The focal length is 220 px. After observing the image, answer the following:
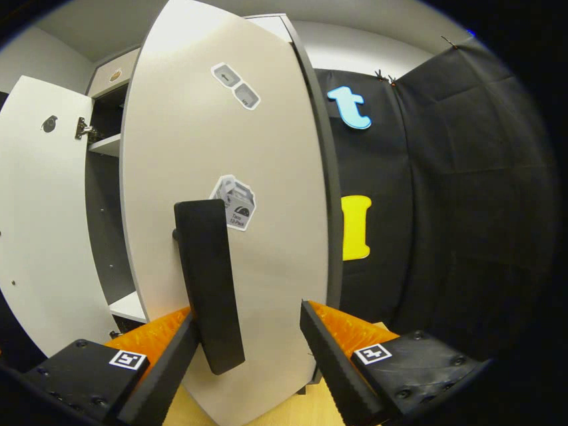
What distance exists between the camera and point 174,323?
0.103 meters

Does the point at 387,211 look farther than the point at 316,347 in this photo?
Yes

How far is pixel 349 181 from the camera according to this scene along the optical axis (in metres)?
0.903

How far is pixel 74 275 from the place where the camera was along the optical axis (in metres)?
0.244

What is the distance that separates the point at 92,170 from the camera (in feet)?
1.080

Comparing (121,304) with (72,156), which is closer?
(72,156)

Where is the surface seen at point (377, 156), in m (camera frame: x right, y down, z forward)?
(0.451, -0.293, 0.914)

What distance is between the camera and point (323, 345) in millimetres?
93

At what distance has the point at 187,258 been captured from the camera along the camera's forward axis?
0.106 metres

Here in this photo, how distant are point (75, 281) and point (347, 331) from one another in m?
0.464

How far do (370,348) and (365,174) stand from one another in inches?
37.01

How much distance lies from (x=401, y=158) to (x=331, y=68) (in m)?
0.699

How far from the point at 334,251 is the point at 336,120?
0.824 m

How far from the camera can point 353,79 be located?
93.2 cm

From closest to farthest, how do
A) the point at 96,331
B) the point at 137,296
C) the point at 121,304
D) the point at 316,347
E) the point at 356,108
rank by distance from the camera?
the point at 316,347, the point at 96,331, the point at 121,304, the point at 137,296, the point at 356,108

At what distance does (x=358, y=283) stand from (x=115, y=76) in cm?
122.8

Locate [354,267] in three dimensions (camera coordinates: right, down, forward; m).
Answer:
(0.334, 0.283, 0.924)

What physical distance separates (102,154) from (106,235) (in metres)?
0.232

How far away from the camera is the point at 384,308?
96.8 cm

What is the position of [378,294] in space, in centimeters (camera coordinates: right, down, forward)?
(50.5, 46.5, 95.4)

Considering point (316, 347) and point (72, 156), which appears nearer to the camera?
point (316, 347)

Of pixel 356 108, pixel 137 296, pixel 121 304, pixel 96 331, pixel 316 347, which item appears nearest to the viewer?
pixel 316 347

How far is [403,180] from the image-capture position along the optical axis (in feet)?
3.039
